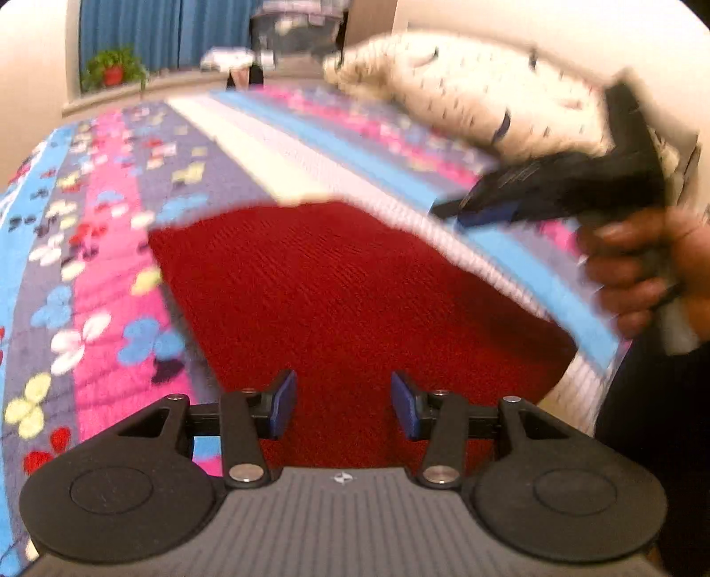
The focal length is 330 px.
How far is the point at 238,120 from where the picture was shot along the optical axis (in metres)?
0.86

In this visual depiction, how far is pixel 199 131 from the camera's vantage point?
75.4 centimetres

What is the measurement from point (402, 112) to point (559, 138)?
0.72 m

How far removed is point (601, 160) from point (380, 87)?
4.904ft

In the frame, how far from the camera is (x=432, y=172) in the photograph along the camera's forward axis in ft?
2.33

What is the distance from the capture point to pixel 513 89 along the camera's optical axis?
32.64 inches

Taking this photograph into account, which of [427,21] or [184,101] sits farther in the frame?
[427,21]

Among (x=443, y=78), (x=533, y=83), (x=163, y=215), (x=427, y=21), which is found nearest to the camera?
(x=163, y=215)

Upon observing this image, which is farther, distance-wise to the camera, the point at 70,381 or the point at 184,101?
the point at 184,101

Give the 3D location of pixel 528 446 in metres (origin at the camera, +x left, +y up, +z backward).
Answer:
(-0.043, -0.035, -0.064)

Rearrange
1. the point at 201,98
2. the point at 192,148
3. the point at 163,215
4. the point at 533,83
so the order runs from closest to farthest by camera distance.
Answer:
the point at 163,215 → the point at 192,148 → the point at 533,83 → the point at 201,98

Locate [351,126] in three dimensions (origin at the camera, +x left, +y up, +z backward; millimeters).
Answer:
(-16, 534, -938)

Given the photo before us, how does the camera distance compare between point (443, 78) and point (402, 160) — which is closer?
point (402, 160)

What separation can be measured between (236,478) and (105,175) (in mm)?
732

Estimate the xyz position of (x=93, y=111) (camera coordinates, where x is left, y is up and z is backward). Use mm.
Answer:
(1427, 1052, -1230)

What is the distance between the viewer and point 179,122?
822 mm

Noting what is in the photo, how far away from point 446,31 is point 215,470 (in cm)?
218.2

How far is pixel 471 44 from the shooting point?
1.02 meters

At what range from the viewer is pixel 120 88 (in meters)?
1.31

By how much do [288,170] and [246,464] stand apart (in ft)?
1.98

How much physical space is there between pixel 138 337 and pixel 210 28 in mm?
2633

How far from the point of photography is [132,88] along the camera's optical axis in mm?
1309

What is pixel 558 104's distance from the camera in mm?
765
